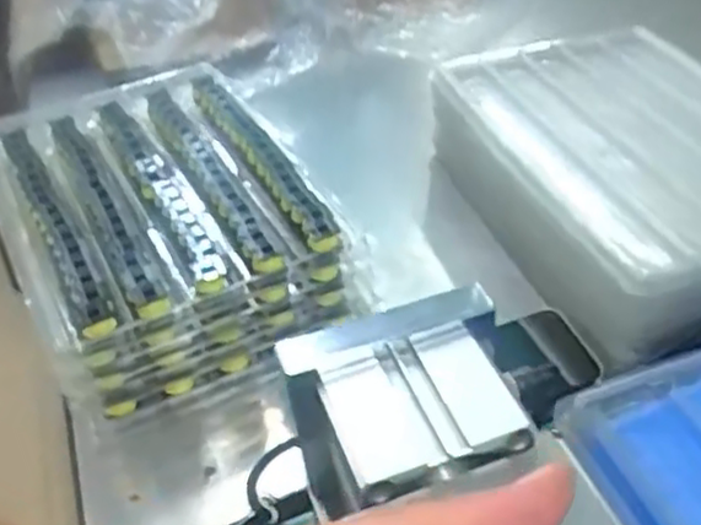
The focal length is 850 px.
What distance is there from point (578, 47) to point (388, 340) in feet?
1.509

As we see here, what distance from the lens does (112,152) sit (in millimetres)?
661

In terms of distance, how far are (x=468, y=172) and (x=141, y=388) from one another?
0.302 m

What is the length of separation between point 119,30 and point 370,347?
2.109 ft

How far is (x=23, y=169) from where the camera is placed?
0.634m

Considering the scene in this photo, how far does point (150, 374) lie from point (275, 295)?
9.3 cm

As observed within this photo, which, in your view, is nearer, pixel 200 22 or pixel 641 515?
pixel 641 515

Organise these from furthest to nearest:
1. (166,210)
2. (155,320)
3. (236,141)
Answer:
(236,141) → (166,210) → (155,320)

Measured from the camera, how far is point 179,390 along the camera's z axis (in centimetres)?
56.0

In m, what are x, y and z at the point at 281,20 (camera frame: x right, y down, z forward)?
(-0.075, -0.265, 0.939)

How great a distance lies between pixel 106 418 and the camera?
547 mm

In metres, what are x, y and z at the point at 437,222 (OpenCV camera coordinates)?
(0.077, -0.035, 0.750)

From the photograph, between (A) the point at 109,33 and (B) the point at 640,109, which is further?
(A) the point at 109,33

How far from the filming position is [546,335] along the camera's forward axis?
549 mm

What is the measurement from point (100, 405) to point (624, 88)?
450mm

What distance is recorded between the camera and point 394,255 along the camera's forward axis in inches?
25.12

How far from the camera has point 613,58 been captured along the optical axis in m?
0.706

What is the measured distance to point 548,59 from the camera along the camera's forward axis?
707mm

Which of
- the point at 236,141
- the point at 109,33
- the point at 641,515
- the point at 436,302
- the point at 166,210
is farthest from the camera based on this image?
the point at 109,33

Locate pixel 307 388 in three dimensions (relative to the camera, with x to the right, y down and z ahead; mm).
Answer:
(-18, 54, 367)

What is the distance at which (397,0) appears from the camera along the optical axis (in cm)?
98.0

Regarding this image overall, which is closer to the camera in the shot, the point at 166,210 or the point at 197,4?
the point at 166,210

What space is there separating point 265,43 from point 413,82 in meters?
0.180
